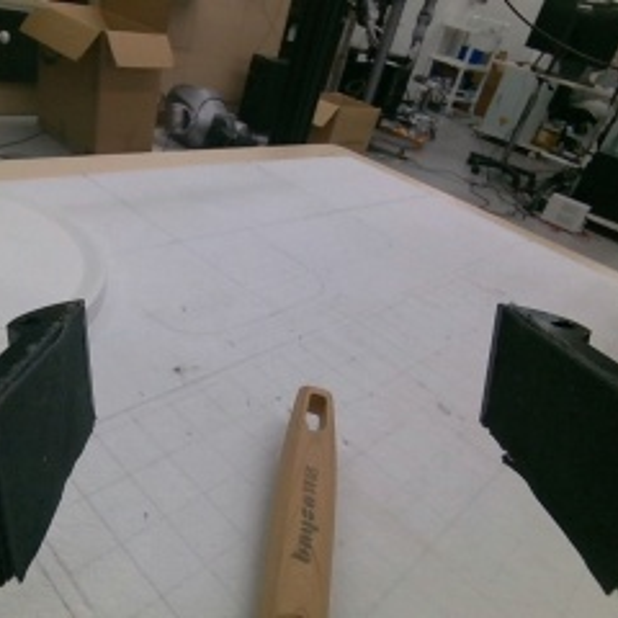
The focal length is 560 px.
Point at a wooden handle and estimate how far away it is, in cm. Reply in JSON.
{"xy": [305, 498], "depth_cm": 20.1}
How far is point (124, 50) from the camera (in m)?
2.037
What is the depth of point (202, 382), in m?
0.279
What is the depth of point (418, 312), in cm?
39.4
